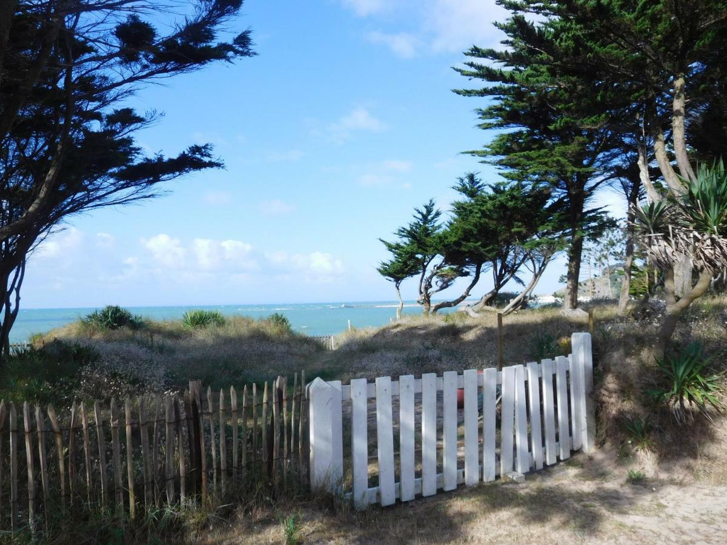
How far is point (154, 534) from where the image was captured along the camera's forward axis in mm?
3633

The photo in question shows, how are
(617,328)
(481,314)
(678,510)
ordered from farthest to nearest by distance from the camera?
1. (481,314)
2. (617,328)
3. (678,510)

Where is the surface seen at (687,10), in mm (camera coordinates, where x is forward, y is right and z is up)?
(12336, 7728, 6242)

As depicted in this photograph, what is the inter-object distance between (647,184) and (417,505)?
570 inches

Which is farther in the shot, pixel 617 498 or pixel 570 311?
pixel 570 311

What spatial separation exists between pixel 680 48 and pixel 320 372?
12.3 meters

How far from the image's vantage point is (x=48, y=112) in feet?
30.5

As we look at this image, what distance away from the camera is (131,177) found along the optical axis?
10.3 metres

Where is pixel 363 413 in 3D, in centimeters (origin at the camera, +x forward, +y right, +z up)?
(429, 0, -117)

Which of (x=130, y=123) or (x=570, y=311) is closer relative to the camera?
(x=130, y=123)

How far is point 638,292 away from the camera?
22844 millimetres

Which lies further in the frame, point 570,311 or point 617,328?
point 570,311

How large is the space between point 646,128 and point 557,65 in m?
5.53

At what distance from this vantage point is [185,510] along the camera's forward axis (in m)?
3.85

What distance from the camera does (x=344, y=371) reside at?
1254 centimetres

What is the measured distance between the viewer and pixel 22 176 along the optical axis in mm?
10164

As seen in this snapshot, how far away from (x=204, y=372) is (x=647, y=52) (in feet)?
44.3

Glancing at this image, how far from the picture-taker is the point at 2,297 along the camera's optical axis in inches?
345

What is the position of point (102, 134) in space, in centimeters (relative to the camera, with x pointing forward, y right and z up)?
(991, -499, 265)

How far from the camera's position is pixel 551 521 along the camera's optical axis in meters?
4.14

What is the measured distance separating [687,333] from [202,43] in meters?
8.41

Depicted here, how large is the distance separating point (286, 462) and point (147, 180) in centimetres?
795

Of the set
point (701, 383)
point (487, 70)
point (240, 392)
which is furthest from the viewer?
point (487, 70)
